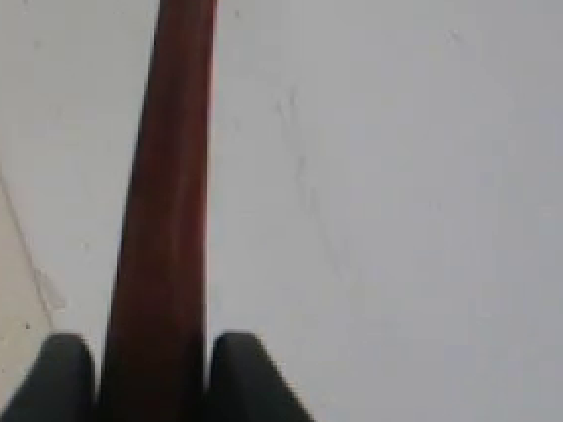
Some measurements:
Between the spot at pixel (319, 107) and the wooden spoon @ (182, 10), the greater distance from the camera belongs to the spot at pixel (319, 107).
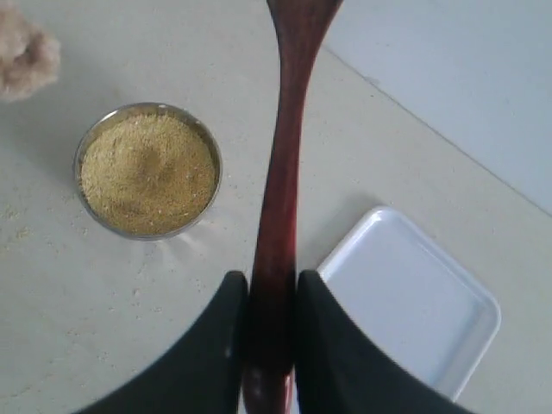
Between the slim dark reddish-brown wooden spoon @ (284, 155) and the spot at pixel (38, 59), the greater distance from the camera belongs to the spot at pixel (38, 59).
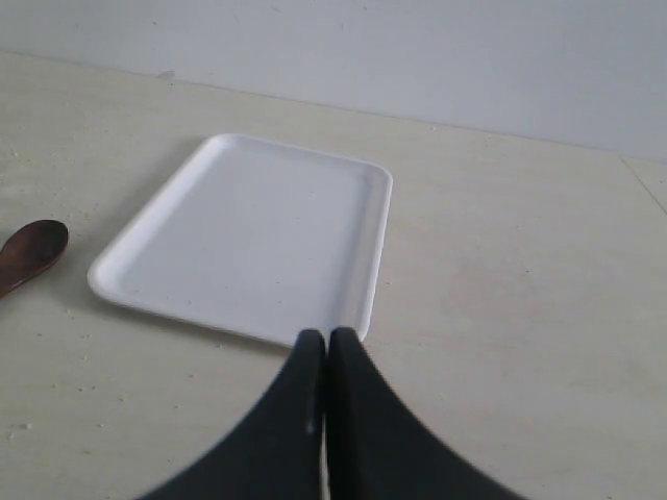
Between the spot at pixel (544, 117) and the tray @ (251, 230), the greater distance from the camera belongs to the spot at pixel (544, 117).
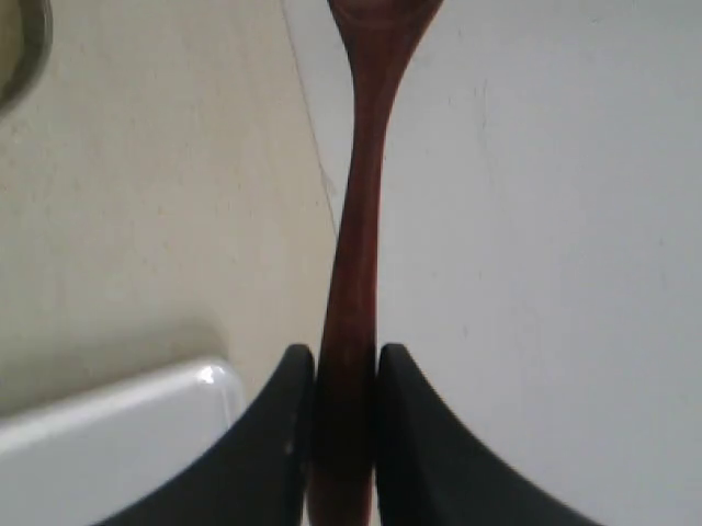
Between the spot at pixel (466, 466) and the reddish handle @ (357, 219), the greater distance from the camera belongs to the reddish handle @ (357, 219).
